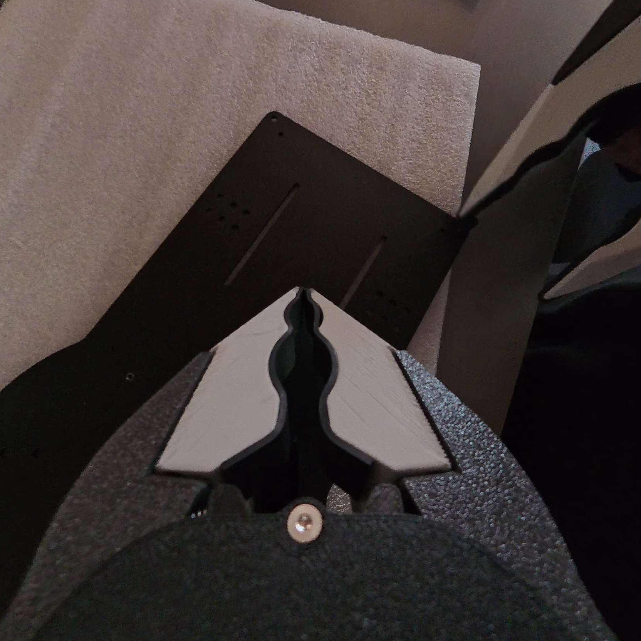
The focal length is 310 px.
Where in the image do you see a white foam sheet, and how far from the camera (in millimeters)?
(140,113), 169 millimeters

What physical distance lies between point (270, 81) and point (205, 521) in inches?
8.64

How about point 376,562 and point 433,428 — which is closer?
point 376,562

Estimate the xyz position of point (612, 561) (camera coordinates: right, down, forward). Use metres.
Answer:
(0.119, 0.098, 0.131)

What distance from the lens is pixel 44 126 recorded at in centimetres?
16.1

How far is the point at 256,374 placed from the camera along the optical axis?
8.6 cm

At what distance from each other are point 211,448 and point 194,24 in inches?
9.64

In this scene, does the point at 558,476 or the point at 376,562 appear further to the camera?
the point at 558,476

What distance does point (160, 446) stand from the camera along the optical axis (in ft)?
0.218

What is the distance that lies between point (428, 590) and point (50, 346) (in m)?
0.171

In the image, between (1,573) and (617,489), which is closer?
(1,573)

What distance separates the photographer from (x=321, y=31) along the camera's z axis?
19.6cm

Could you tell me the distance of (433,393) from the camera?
82 mm

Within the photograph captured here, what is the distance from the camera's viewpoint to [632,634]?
0.399 ft

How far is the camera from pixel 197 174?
0.165 m

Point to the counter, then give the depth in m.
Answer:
(500, 52), 0.211 m

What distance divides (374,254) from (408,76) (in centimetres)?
12.3

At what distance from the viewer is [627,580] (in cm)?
12.7

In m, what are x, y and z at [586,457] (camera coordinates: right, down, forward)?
(0.121, 0.062, 0.146)
